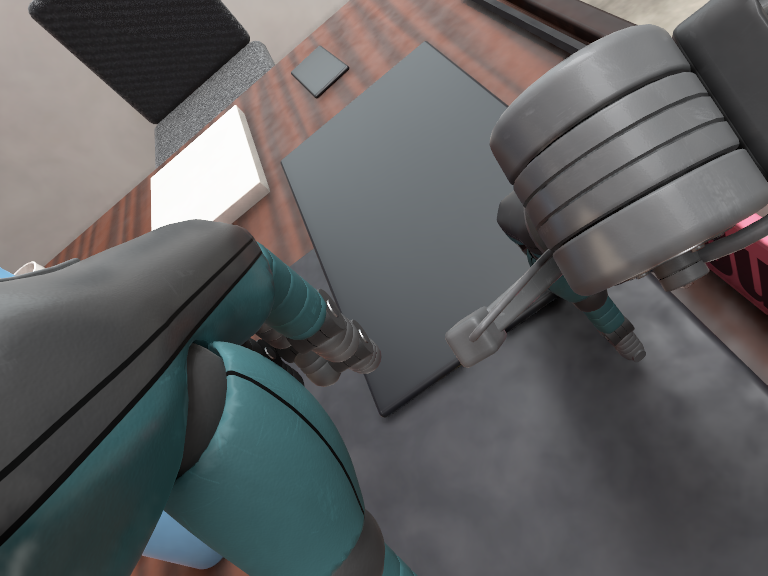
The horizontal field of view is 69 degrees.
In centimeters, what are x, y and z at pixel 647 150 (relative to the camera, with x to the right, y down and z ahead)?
(7.9, -4.1, 16.7)

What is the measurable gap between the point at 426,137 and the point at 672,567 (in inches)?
19.00

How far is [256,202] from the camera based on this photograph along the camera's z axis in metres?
0.83

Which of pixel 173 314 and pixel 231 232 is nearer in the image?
pixel 173 314

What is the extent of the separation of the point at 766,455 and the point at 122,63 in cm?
205.1

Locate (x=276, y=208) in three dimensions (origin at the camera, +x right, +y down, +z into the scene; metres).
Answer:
(-0.154, -0.114, 0.795)

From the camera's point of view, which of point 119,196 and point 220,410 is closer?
point 220,410

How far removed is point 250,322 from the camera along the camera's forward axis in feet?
0.38

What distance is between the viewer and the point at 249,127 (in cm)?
100.0

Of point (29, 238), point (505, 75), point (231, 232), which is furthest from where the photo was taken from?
point (29, 238)

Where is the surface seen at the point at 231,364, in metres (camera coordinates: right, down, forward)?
(-0.025, 0.012, 0.090)

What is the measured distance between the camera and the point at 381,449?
0.46m

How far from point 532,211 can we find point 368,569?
137mm

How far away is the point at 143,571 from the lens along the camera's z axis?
1.823 feet

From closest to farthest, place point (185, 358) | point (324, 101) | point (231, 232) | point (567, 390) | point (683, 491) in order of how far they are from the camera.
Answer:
1. point (185, 358)
2. point (231, 232)
3. point (683, 491)
4. point (567, 390)
5. point (324, 101)

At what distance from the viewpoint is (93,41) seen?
5.824 feet

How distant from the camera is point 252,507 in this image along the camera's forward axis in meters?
0.09

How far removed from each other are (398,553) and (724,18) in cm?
37.4

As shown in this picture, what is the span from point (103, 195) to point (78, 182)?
0.480ft

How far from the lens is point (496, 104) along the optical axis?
1.987ft

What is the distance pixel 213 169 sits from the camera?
925 mm

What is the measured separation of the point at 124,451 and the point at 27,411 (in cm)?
1.1

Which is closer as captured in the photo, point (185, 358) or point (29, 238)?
point (185, 358)
